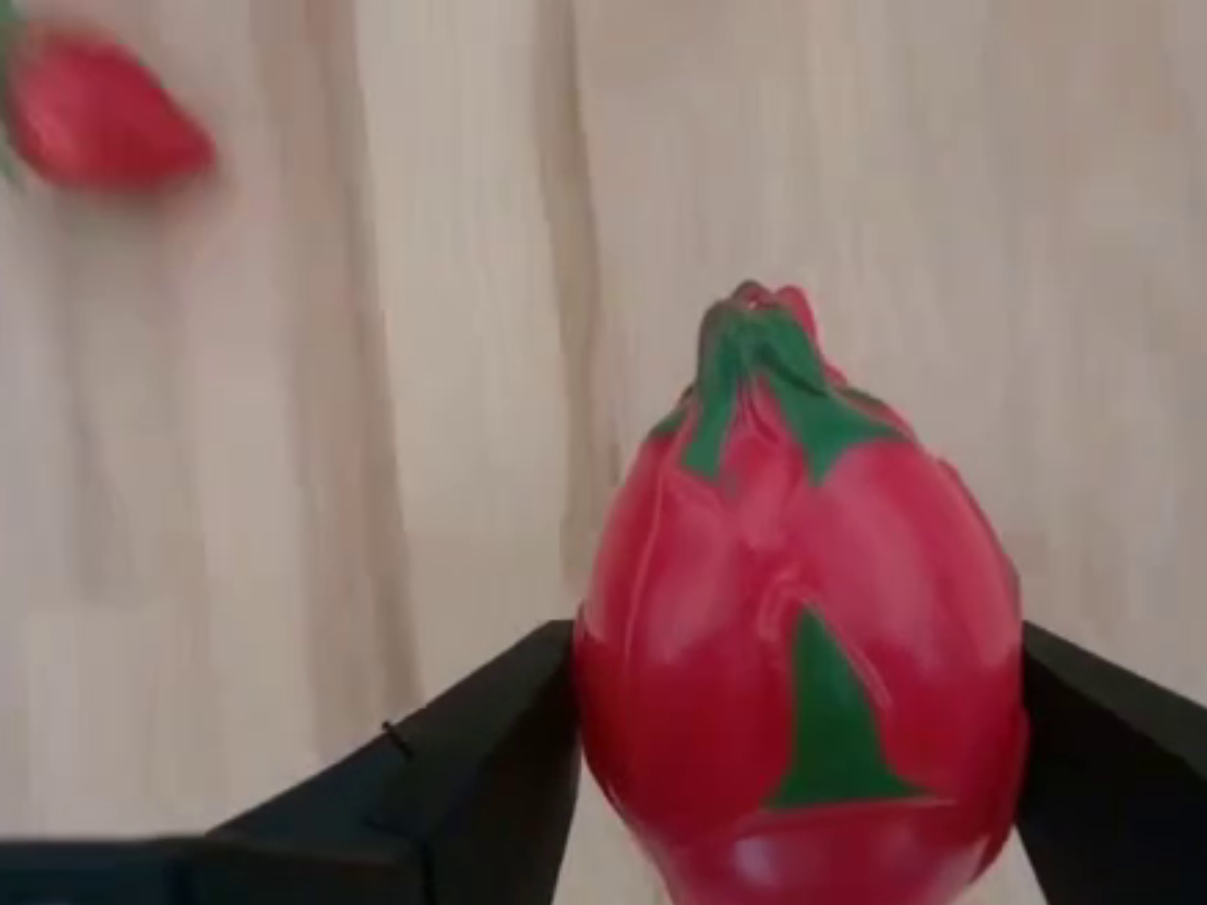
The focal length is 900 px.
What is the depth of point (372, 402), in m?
0.190
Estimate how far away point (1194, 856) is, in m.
0.067
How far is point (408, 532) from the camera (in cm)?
18.8
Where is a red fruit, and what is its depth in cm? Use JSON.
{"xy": [798, 624], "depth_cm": 7.8}
